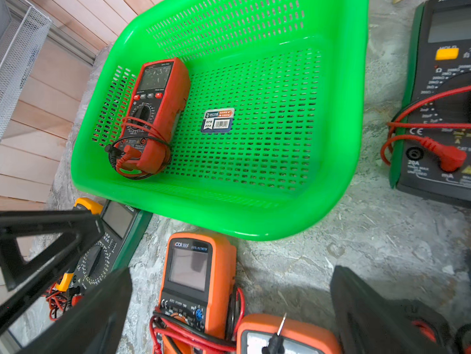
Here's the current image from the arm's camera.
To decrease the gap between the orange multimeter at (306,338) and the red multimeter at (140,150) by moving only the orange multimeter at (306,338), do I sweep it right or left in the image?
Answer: left
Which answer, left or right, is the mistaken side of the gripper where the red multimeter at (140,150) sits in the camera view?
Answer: right
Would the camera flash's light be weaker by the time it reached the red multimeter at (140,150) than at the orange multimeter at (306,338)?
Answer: yes
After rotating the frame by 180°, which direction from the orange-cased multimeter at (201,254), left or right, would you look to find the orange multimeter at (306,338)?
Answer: left
